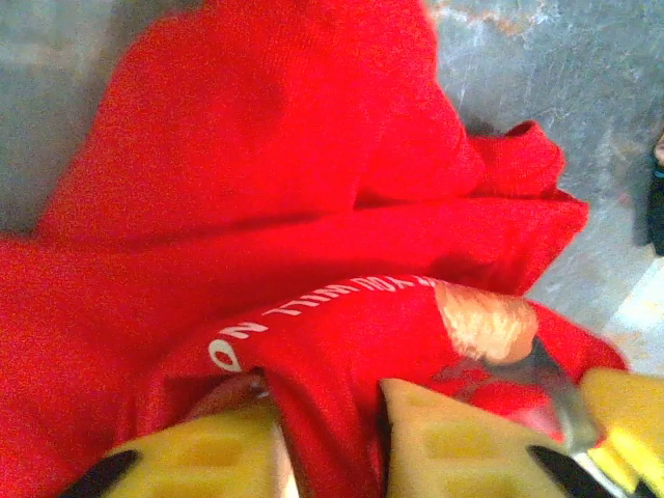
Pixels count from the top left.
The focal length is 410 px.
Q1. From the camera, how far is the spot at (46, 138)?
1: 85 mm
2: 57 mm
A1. 1

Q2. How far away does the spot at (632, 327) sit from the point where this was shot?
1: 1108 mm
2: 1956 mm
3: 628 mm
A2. 3

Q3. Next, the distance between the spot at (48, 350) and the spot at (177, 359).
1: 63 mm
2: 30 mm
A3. 2

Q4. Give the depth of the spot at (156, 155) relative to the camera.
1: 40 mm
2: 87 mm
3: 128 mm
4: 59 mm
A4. 2

